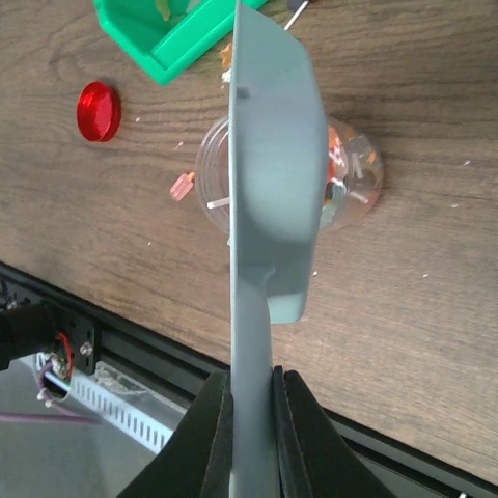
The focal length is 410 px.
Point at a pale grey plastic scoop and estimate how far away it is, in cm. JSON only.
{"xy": [277, 123], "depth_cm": 9.3}
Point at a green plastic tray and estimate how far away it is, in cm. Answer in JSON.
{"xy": [164, 47], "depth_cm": 33.3}
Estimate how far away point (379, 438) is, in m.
0.297
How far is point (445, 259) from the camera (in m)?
0.264
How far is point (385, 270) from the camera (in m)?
0.286
